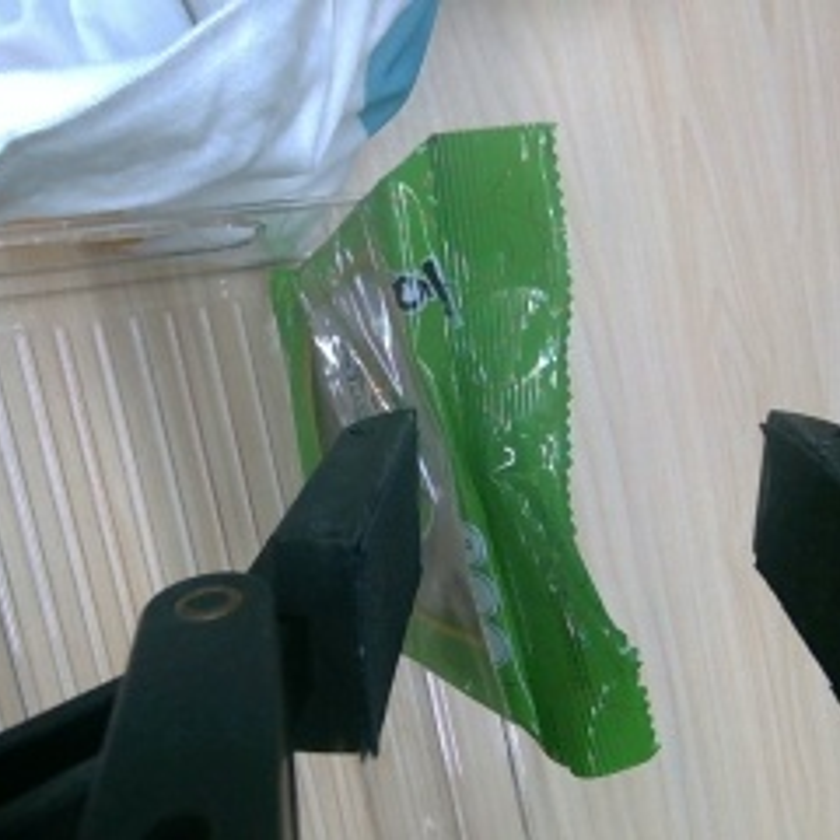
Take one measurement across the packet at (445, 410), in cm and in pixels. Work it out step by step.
True span ~ 10.5 cm
Edges: (403, 163), (497, 711)
Apparent span = sqrt((497 - 403)**2 + (711 - 163)**2) = 556 px
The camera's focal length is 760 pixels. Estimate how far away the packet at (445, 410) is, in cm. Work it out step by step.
Distance = focal length * true span / apparent span = 760 * 10.5 / 556 = 14.4 cm
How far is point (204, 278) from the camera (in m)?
0.25
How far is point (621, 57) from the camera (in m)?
0.31
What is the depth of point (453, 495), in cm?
13.9
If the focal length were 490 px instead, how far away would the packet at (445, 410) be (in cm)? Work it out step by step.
Distance = focal length * true span / apparent span = 490 * 10.5 / 556 = 9.3 cm
